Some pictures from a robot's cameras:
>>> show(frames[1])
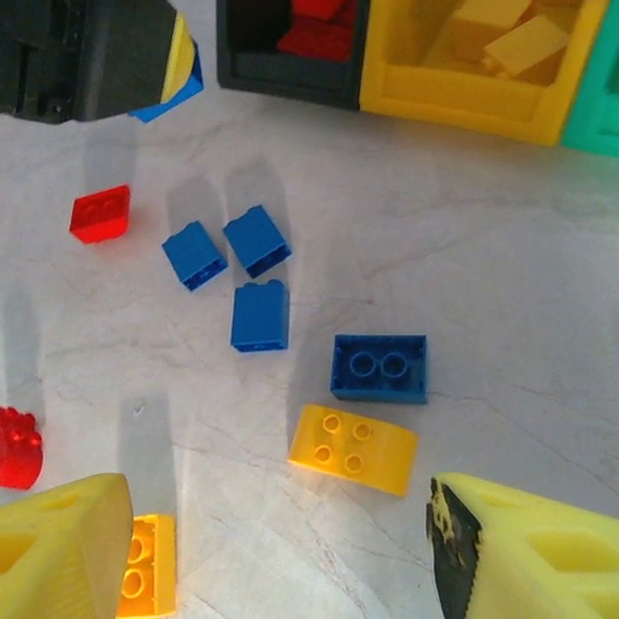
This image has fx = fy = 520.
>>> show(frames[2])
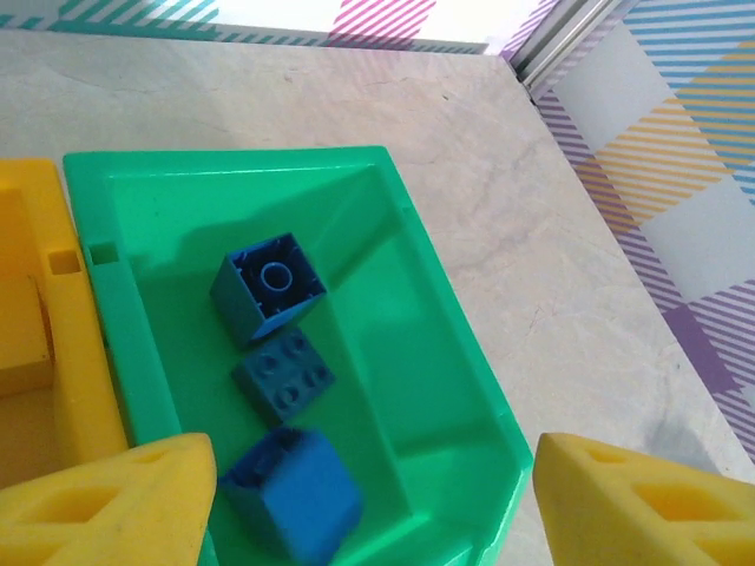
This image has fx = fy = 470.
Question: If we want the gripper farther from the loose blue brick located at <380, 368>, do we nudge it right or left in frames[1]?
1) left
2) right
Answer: 1

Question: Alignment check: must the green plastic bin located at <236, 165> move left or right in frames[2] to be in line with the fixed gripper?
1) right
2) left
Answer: 1

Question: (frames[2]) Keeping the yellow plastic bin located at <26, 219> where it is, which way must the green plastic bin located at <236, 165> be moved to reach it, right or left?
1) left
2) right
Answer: 1

